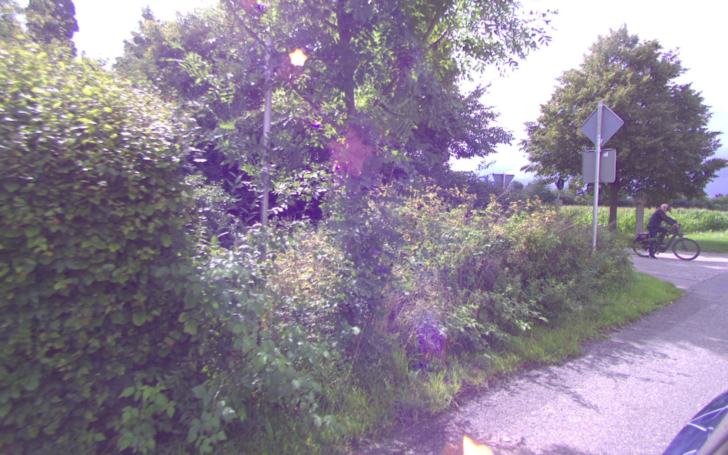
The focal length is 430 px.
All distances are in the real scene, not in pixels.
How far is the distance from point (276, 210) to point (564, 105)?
21.5m

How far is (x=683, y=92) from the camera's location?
19.5 metres

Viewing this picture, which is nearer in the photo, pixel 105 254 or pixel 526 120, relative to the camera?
pixel 105 254

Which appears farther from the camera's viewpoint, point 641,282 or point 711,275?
point 711,275

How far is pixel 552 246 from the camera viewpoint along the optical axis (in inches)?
251

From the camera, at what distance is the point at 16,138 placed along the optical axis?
210 centimetres

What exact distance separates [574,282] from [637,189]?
19.9 metres

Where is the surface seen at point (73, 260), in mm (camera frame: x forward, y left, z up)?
(2207, 1503, -163)

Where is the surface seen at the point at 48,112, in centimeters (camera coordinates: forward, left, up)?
(239, 180, 63)

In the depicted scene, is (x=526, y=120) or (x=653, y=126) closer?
(x=653, y=126)

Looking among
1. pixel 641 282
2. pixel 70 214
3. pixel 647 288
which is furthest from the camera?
pixel 641 282

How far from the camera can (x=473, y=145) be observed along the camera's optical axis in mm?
12620

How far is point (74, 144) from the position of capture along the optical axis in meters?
2.26

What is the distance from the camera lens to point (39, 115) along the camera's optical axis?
232 cm

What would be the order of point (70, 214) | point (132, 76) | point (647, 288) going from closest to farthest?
point (70, 214), point (132, 76), point (647, 288)

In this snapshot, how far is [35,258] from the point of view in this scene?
6.87 ft

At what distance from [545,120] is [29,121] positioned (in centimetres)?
2354

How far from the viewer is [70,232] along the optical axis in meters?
2.22

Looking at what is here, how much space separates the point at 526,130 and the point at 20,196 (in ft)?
78.1

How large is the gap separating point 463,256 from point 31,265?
4.07 meters

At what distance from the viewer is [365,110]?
3.26 m

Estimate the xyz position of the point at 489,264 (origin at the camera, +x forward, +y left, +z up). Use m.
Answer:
(5.43, -1.57, -0.44)

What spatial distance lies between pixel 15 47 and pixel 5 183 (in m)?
1.06
